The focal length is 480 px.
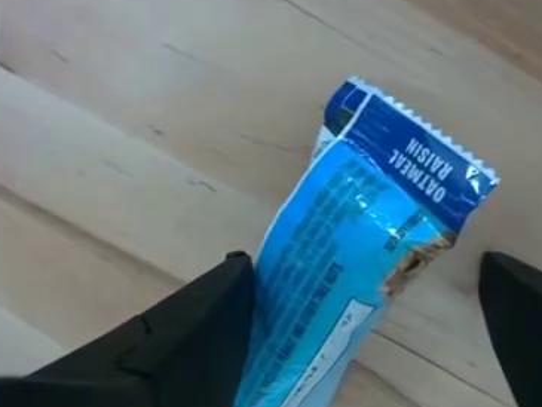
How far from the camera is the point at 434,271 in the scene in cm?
11.0

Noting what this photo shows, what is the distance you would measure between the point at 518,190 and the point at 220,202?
0.07 meters

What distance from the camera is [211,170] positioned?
129 millimetres

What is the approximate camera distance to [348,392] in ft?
0.43

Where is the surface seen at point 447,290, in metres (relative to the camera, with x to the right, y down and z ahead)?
(0.042, 0.020, 0.110)

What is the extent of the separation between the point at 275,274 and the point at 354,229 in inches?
0.80

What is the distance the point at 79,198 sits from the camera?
0.504 feet

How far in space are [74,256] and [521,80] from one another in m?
0.14

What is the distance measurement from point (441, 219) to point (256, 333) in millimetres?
47

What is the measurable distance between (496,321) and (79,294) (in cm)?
13.1

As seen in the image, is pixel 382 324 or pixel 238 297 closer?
pixel 238 297

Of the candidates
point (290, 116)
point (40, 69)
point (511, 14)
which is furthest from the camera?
point (40, 69)

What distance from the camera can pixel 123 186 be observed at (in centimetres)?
14.4

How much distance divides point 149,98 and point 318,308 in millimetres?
72

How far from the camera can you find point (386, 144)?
0.09 metres

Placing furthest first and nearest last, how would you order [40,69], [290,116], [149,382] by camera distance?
[40,69]
[290,116]
[149,382]

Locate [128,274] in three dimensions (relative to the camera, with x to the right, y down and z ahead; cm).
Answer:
(-4.3, 2.1, 15.5)

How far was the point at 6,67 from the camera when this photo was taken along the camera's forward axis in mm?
150

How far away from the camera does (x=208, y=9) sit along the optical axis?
0.12 m

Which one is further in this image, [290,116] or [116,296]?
[116,296]

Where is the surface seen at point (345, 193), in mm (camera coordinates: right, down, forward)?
(15, -2, 94)

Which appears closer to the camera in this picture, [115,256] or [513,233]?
[513,233]

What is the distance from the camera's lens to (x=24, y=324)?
18.6cm
